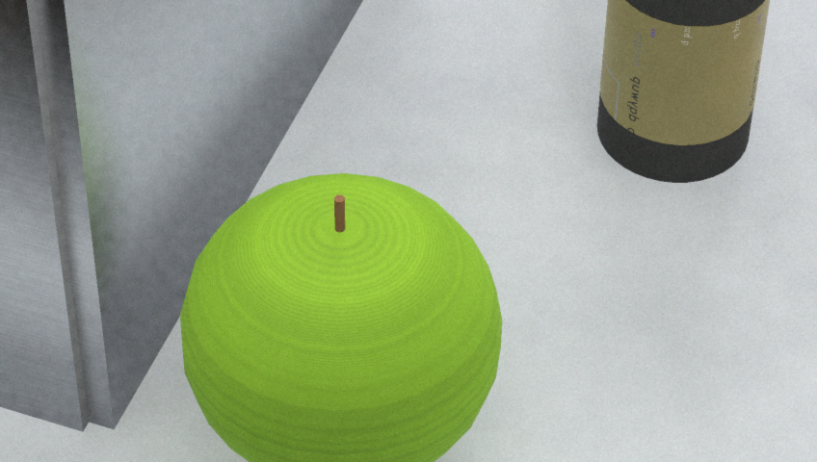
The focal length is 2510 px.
Distance of pixel (158,298) from the lens? Answer in m.
0.655
Estimate depth: pixel (263,358). Answer in m.
0.588
Please tell me the depth of pixel (736,36) as seen from the camera. Answer in m.
0.677
Distance of pixel (687,93) relative to pixel (736,36)? Answer in m.
0.022
Distance of pixel (325,5) from the lens? Answer in m.
0.729
how far away is pixel (215,400) from the camera in this shot
Answer in m.
0.602
